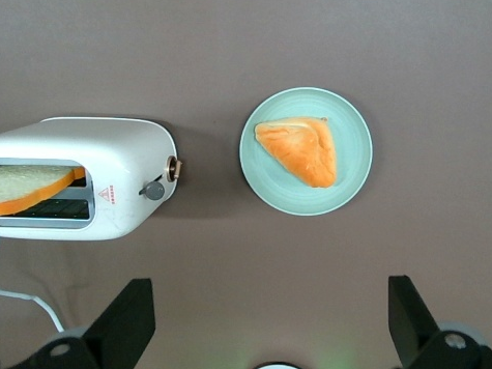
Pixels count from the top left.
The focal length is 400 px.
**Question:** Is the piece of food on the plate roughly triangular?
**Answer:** Yes, it has a roughly triangular shape.

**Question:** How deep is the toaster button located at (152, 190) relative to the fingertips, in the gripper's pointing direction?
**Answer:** 335 mm

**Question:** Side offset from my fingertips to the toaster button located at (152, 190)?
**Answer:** left by 175 mm

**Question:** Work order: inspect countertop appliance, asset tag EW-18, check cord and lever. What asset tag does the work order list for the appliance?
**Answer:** Asset tag EW-18

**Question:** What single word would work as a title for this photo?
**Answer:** Breakfast

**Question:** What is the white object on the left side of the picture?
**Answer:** It is a toaster.

